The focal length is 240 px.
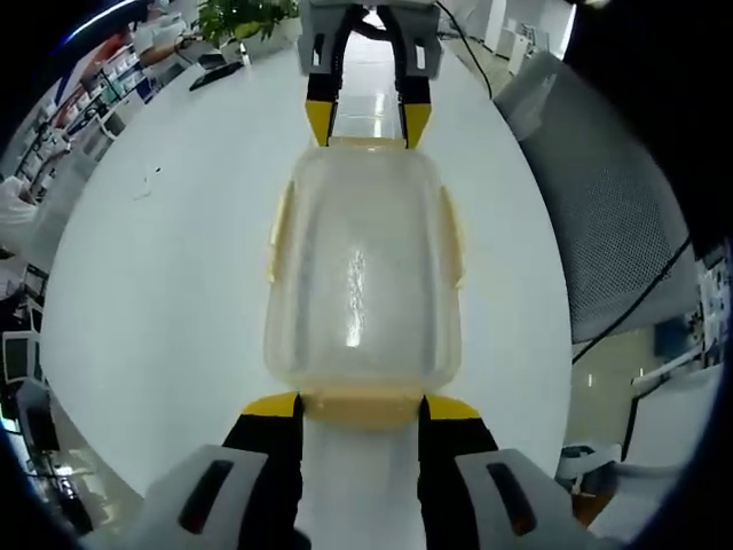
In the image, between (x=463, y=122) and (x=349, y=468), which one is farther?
(x=463, y=122)

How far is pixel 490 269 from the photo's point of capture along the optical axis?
19.9cm

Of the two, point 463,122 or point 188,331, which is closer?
point 188,331

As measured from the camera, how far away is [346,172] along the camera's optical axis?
190 mm

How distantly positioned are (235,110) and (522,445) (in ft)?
1.992

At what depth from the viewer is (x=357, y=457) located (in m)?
0.153

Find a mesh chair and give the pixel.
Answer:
(619, 218)

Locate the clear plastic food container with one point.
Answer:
[364,275]

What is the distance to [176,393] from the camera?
0.166m

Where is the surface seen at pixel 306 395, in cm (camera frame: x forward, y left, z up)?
(11.2, 2.8, -5.7)

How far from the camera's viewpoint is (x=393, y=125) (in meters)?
0.263

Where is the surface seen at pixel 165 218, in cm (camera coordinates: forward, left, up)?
(23.2, 25.9, 8.6)

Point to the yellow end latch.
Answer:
(364, 406)

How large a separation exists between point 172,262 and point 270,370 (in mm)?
171

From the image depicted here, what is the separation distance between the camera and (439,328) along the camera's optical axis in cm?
16.8

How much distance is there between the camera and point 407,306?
0.168m

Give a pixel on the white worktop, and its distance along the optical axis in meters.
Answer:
(160, 285), 0.202 meters

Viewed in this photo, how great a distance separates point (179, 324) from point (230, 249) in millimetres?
94

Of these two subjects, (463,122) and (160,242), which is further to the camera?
(463,122)

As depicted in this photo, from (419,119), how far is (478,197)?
0.117 m

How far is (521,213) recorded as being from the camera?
219mm
